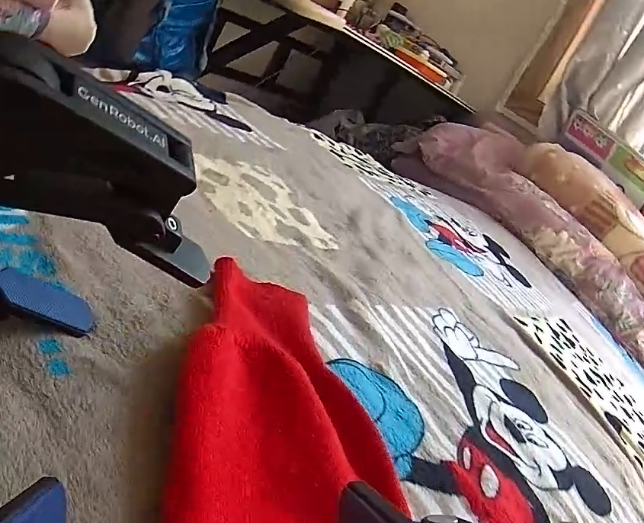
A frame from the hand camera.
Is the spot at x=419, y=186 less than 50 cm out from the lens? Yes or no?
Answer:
No
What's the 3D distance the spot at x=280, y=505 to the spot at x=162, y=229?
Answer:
About 12.4 cm
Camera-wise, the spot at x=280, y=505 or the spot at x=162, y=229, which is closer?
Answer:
The spot at x=162, y=229
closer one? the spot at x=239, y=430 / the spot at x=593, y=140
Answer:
The spot at x=239, y=430
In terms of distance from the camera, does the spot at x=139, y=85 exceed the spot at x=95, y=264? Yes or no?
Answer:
Yes
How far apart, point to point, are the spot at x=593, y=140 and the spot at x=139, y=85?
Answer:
About 140.6 cm
